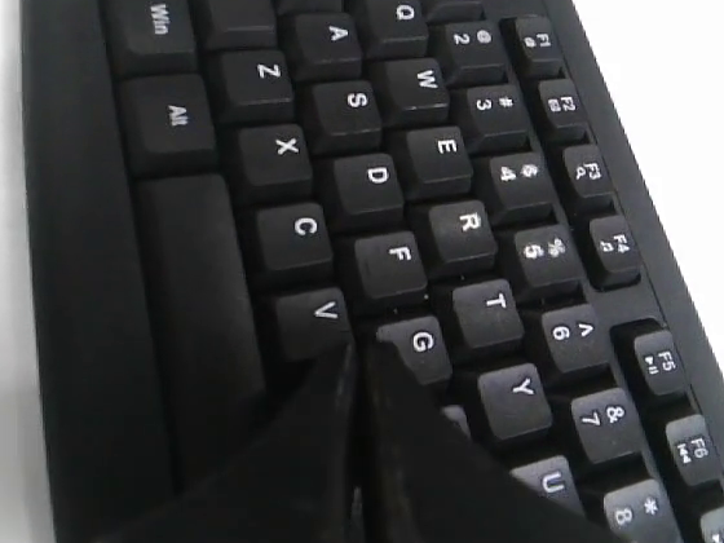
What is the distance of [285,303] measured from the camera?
0.13 m

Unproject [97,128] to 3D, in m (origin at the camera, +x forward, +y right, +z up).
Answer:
(0.132, -0.055, 0.030)

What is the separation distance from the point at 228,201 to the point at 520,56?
0.09 metres

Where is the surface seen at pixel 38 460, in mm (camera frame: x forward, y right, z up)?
(125, -63, -37)

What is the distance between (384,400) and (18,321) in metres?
0.08

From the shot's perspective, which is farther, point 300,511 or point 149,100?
point 149,100

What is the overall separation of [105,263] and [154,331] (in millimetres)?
17

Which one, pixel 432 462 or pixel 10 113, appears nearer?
pixel 432 462

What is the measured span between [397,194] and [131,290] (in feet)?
0.20

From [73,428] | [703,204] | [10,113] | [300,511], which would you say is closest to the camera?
[300,511]

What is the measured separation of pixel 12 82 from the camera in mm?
144

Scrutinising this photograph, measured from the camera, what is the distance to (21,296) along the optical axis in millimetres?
132

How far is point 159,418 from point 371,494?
0.04 meters

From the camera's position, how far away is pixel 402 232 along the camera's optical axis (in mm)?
140

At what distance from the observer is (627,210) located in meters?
0.16

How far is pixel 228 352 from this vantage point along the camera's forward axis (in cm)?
12.3

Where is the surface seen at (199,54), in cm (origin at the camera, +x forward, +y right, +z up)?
(14.2, -3.7, 4.9)

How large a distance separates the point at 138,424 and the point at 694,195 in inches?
6.72

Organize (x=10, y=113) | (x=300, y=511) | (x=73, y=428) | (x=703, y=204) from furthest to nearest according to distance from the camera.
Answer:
1. (x=703, y=204)
2. (x=10, y=113)
3. (x=73, y=428)
4. (x=300, y=511)

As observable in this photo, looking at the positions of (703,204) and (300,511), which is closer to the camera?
(300,511)

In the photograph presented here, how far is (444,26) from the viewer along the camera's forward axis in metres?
0.16

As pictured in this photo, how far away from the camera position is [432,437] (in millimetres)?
83

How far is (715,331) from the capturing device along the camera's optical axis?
18.5cm
